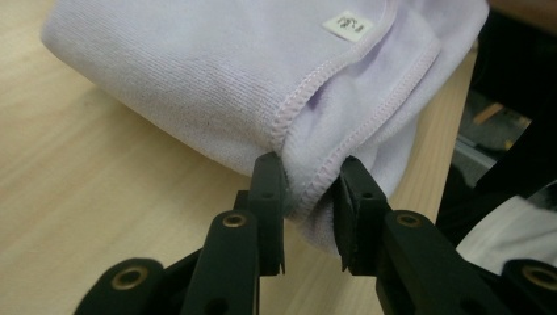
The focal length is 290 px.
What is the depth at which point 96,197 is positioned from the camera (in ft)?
0.510

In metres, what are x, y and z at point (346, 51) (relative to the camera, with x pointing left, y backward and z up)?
(-0.030, -0.125, 0.047)

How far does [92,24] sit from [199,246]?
0.119 meters

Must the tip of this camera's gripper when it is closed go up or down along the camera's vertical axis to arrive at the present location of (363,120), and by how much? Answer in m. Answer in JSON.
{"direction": "up", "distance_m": 0.022}

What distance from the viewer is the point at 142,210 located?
6.20 inches

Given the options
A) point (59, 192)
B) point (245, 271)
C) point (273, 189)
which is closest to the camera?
point (245, 271)

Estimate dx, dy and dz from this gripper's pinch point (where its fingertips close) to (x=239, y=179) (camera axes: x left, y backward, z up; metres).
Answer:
(0.034, -0.067, -0.006)

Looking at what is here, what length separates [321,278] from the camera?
0.528 ft

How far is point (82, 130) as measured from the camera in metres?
0.174

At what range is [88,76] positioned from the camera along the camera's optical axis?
147 millimetres

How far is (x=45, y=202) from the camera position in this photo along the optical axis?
14.8cm

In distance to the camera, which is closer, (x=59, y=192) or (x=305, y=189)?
(x=305, y=189)

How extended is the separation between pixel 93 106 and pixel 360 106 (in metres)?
0.169

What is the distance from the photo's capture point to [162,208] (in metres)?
0.161

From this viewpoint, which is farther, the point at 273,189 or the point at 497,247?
the point at 497,247

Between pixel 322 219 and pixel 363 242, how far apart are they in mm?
25

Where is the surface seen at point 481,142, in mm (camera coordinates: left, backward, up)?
(-944, -1318, 72)

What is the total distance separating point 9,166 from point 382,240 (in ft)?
0.627

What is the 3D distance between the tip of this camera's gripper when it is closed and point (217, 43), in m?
0.064

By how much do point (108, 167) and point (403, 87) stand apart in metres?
0.164

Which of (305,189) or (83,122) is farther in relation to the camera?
(83,122)

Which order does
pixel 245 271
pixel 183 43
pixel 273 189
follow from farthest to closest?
pixel 183 43, pixel 273 189, pixel 245 271

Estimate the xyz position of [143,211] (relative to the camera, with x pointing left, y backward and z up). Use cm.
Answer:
(7.5, -15.7, -3.0)

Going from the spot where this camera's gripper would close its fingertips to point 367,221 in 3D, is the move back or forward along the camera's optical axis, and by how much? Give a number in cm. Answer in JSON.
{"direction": "back", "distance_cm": 3.7}

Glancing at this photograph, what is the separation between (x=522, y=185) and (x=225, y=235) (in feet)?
1.664

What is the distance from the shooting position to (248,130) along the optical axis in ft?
0.346

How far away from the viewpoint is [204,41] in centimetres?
11.8
